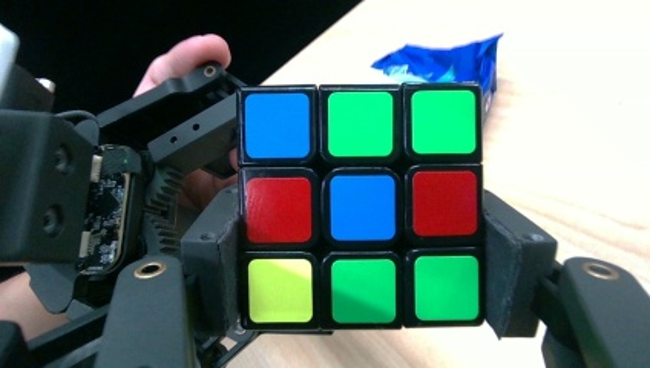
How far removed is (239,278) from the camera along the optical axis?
0.264 ft

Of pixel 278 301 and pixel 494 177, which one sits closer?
pixel 278 301

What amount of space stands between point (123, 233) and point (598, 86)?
323 millimetres

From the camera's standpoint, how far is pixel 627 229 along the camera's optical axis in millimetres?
182

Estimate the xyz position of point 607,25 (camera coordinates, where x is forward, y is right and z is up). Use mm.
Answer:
(288, 247, 138)

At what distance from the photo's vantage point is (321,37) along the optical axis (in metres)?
0.540

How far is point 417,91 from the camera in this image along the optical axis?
7.9cm

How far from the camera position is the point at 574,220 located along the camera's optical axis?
0.197m

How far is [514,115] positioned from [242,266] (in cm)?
26.5

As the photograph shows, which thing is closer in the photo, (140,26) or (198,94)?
(198,94)

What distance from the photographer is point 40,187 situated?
9.3 centimetres

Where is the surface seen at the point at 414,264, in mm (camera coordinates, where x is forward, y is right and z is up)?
(81, 22, -20)

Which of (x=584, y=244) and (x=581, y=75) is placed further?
(x=581, y=75)

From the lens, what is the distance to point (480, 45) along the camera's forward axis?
0.918 ft

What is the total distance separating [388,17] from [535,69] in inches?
10.06

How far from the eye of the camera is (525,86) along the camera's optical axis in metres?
0.282

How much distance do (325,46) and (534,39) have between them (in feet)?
0.932

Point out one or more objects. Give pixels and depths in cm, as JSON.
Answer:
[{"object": "cube", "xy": [361, 207], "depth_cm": 8.0}]
